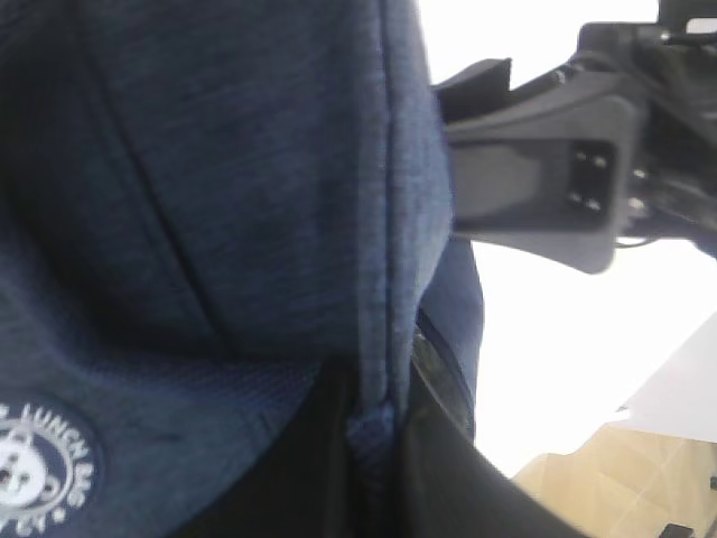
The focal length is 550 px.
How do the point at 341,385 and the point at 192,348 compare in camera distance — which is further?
the point at 192,348

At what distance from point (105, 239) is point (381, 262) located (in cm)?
8.0

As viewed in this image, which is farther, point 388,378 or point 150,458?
point 150,458

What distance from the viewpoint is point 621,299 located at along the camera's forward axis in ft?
1.79

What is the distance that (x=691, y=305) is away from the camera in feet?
2.12

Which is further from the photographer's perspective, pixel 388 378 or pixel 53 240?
pixel 53 240

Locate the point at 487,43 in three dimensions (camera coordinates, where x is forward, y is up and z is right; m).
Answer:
(0.446, 0.167, 0.104)

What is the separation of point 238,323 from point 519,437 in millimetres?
354

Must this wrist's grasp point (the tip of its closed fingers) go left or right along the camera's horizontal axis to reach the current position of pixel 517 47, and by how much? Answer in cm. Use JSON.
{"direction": "right", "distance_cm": 13.1}

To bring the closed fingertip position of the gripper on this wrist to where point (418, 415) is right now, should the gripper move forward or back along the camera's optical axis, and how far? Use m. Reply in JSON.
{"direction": "back", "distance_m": 0.029}

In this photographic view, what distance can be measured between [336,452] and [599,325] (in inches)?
19.53

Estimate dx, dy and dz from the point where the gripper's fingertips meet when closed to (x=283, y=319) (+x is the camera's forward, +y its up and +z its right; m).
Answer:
(0.015, 0.018, -0.021)

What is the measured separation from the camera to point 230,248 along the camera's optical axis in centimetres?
13.6

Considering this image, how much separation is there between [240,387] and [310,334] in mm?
21

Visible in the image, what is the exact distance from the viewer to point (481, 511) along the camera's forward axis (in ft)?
0.21

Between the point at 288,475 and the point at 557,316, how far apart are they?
0.44 m

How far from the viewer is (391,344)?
99mm

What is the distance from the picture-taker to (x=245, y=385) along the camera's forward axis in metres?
0.13

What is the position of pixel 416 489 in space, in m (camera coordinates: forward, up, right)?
(0.071, -0.031, 0.007)

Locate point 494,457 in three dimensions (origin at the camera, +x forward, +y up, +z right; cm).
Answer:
(41.3, -15.4, 10.1)

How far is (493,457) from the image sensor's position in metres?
0.41

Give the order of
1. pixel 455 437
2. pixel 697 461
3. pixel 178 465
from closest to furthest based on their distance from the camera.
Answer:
pixel 455 437
pixel 178 465
pixel 697 461

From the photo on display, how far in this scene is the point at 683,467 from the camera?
1973 millimetres

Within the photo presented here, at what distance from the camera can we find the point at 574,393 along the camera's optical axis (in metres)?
0.48

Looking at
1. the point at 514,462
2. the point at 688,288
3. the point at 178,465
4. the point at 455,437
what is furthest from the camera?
the point at 688,288

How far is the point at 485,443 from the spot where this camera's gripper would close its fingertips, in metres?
0.32

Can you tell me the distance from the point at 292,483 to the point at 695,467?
2435 mm
